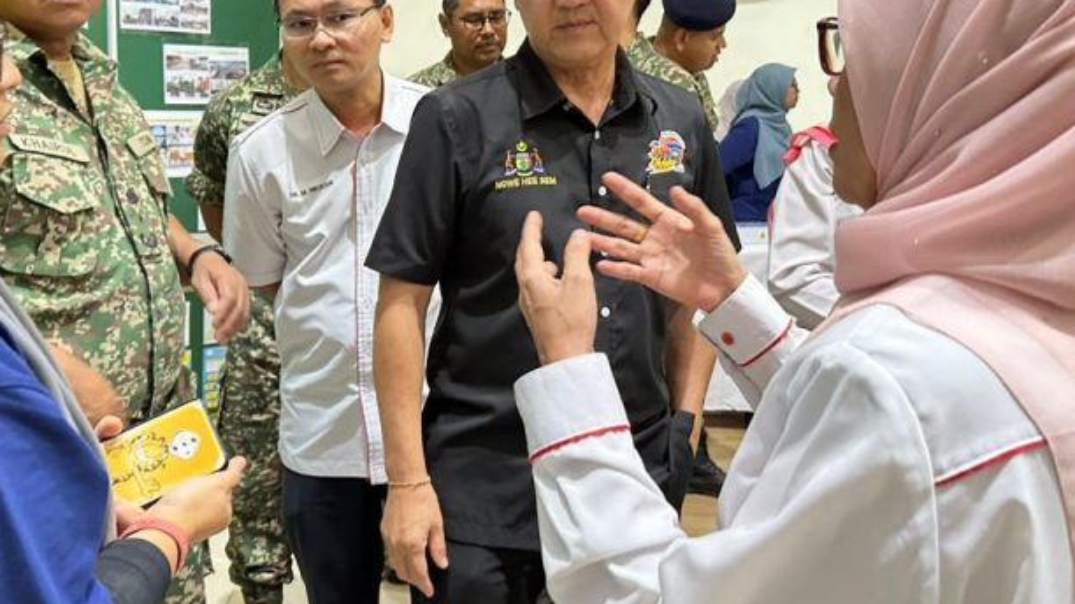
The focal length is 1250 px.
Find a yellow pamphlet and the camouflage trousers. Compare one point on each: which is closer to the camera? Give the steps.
Yellow pamphlet: pixel (162, 453), depth: about 116.2 cm
Camouflage trousers: pixel (260, 453), depth: about 218.4 cm
Compare the depths: 116.2 < 218.4
Closer to the camera: yellow pamphlet
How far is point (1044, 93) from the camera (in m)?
0.831
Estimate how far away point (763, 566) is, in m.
0.860
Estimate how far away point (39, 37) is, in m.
1.561
